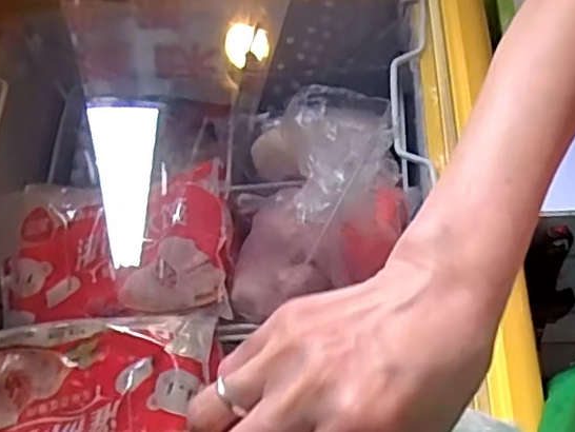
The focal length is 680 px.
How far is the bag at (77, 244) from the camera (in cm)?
73.0
